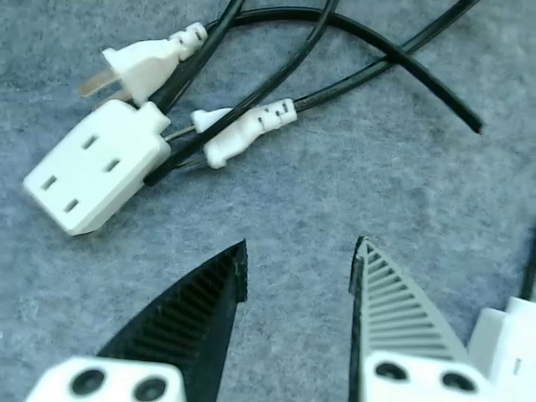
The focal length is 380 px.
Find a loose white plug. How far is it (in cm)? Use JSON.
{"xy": [146, 63], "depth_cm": 15.1}
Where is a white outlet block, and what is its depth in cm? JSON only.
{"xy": [96, 164], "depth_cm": 14.9}
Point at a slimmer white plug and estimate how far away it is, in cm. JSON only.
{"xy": [242, 129], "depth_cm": 15.5}
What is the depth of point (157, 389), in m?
0.072
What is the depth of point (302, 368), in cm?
17.0
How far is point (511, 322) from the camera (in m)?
0.149
